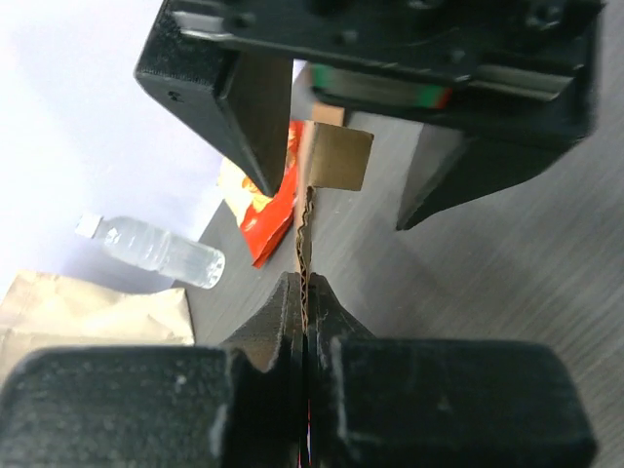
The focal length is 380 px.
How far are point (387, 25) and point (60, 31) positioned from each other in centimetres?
64.5

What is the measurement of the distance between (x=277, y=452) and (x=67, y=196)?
28.60 inches

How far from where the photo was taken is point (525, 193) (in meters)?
0.252

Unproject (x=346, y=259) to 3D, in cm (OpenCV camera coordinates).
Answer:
(3.3, 2.3, 37.4)

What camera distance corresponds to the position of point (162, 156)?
0.670 meters

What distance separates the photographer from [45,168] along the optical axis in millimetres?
618

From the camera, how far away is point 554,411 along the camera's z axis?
1.19 inches

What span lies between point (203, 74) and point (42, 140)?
25.76 inches

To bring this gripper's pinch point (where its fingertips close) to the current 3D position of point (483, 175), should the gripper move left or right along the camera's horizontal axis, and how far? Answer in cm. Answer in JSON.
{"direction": "right", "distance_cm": 4.5}

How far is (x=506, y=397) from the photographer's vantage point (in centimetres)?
3.1

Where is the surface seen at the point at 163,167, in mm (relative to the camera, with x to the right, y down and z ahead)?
(-266, -123, 680)

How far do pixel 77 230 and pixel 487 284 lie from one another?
1.627 feet

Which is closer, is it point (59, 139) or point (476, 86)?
point (476, 86)

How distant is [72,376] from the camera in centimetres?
3.2

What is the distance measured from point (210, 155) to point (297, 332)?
2.162ft

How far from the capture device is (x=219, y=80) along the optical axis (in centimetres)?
9.2

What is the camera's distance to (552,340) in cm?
21.1

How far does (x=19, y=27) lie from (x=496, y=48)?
0.676 metres

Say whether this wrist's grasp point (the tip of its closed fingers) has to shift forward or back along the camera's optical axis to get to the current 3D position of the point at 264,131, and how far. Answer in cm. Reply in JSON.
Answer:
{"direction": "back", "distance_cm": 2.2}

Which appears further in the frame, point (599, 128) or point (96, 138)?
point (96, 138)

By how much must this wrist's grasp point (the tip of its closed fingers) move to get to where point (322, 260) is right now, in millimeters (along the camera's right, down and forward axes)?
(13, 8, 254)

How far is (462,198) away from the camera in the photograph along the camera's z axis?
0.108 metres

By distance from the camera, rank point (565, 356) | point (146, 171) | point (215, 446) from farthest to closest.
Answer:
1. point (146, 171)
2. point (565, 356)
3. point (215, 446)

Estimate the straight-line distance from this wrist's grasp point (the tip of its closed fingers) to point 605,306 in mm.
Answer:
164

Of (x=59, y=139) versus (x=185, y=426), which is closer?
(x=185, y=426)

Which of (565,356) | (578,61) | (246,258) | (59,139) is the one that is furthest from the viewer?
(59,139)

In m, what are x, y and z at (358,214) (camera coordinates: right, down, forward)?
(0.045, -0.021, 0.382)
